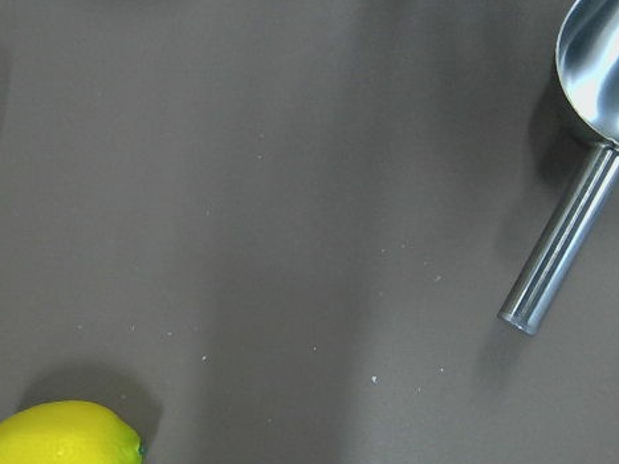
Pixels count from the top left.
Distance of the surface at <137, 85> relative to the surface at <570, 98>, in centimetres? Number only. -> 23.6
Distance of the surface at <495, 211> relative to the surface at <349, 350>, in centimetres? Number only. -> 11.0
Distance of the surface at <516, 45> relative to the surface at <513, 252>, in centimetres? Number only. -> 11.2
